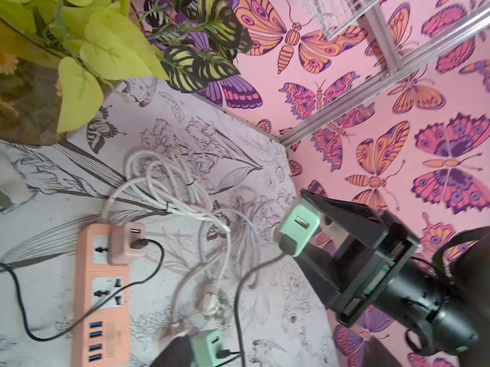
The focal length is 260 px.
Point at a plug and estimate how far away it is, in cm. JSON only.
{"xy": [127, 235], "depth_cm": 31.1}
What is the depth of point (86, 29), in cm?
18.6
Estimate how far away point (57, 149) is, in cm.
35.2
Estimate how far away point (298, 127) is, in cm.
89.5
